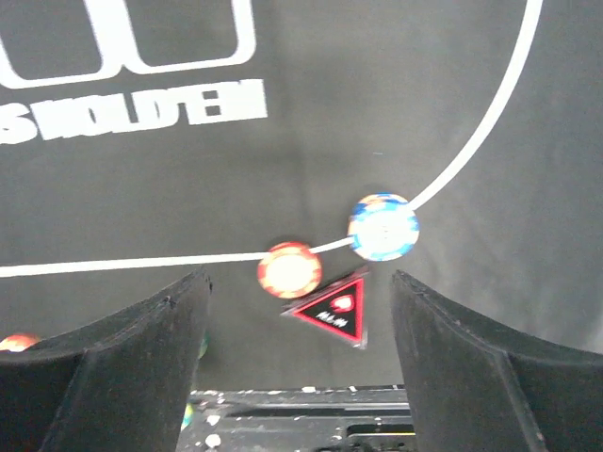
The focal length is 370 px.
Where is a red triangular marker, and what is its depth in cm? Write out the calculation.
Position in the image: (334, 308)
Endpoints: (288, 306), (363, 307)
Size in the image = √((363 − 288)² + (307 − 306)²) = 75 px
Actual size ≈ 5.4 cm
Distance from the camera = focal length × actual size / size in the image = 370 × 5.4 / 75 = 26.6 cm
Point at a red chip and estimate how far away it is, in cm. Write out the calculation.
Position in the image: (289, 272)
Endpoints: (258, 270), (321, 270)
Size in the image = 321 − 258 = 63 px
Actual size ≈ 4.3 cm
Distance from the camera = focal length × actual size / size in the image = 370 × 4.3 / 63 = 25.3 cm
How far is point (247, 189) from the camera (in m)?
0.242
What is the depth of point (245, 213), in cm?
24.9
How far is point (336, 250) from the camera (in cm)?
25.8
